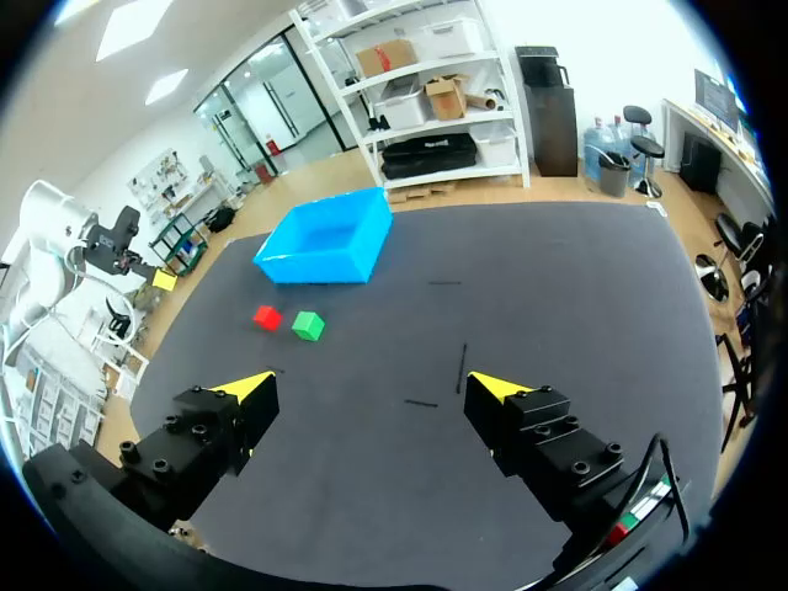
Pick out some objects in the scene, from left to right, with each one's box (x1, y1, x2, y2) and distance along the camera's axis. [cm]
- blue plastic bin: [254, 187, 393, 283], 51.3 cm
- red cube: [254, 305, 283, 331], 40.2 cm
- green cube: [292, 312, 325, 341], 34.8 cm
- white metal shelf: [363, 108, 513, 145], 126.1 cm
- white plastic box: [374, 75, 430, 129], 131.3 cm
- black case: [382, 133, 476, 180], 169.3 cm
- white metal shelf: [384, 161, 522, 190], 159.5 cm
- cardboard box: [425, 75, 467, 121], 122.0 cm
- white plastic box: [469, 122, 517, 167], 138.5 cm

